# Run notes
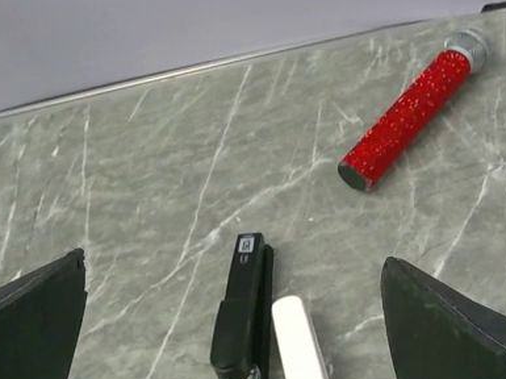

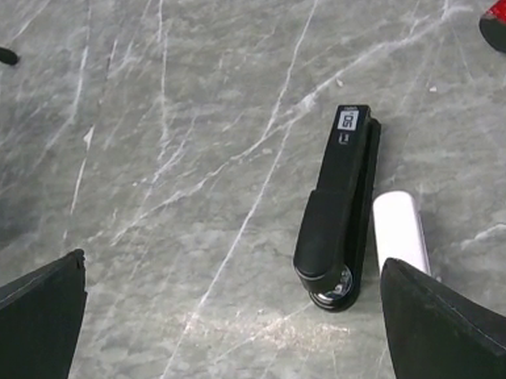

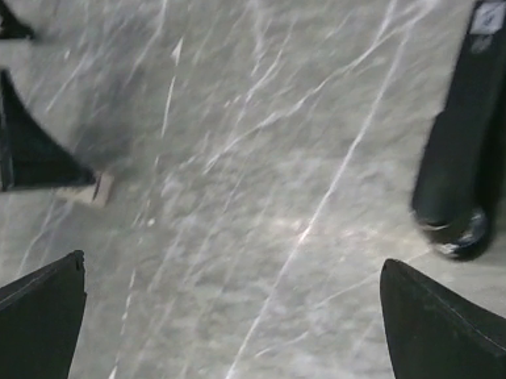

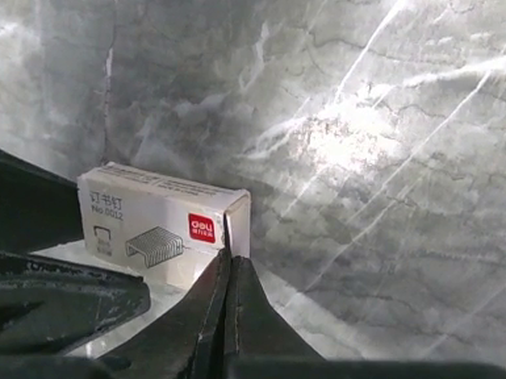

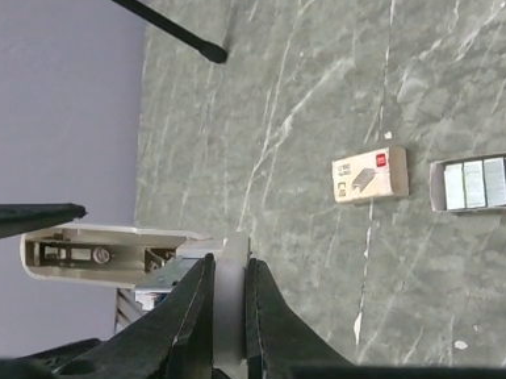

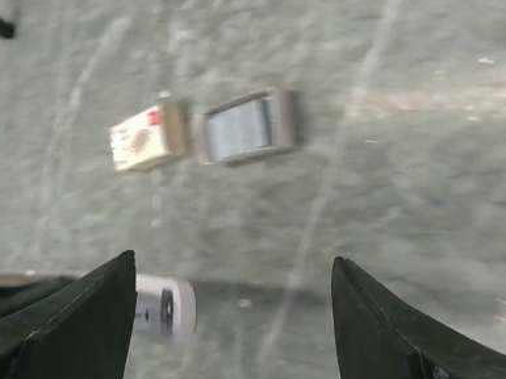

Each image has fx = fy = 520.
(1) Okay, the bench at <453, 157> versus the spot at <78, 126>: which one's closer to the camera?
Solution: bench at <453, 157>
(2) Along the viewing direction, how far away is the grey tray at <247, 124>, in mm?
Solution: 266
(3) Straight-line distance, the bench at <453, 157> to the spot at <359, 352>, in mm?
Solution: 119
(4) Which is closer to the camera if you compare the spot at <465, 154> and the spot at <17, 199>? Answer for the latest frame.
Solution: spot at <465, 154>
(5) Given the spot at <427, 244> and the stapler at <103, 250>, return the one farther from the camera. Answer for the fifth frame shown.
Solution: spot at <427, 244>
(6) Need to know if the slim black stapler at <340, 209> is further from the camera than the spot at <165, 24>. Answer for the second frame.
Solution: No
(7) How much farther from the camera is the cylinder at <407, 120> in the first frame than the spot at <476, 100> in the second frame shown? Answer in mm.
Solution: 131
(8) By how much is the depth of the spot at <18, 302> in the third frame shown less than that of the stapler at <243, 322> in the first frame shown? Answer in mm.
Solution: 301
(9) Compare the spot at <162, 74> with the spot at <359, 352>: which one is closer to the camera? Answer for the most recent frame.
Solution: spot at <359, 352>
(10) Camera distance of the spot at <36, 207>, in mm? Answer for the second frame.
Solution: 522
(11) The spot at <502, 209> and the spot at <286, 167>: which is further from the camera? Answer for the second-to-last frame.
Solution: spot at <286, 167>
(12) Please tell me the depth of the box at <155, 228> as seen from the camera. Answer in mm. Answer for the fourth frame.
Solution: 155
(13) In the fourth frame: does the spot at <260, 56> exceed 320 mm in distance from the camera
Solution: No
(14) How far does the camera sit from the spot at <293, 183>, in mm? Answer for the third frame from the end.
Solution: 145
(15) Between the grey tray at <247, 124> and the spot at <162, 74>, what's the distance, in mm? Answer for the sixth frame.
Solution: 98
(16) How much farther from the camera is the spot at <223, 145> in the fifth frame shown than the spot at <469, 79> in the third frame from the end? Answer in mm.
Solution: 442
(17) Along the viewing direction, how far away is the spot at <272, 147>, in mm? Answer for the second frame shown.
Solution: 442
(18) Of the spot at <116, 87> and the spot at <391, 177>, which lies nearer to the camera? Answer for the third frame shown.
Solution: spot at <391, 177>
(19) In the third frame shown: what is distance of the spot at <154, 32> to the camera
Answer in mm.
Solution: 511
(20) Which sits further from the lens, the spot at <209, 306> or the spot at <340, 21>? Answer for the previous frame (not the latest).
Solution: spot at <340, 21>
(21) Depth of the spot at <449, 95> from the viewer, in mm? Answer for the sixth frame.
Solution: 203
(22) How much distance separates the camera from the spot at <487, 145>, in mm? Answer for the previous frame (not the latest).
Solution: 292
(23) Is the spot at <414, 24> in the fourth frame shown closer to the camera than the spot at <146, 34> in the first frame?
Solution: Yes
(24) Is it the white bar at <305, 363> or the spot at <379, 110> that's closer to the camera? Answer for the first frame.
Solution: white bar at <305, 363>
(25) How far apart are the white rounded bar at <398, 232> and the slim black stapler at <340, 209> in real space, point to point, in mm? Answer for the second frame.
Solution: 40
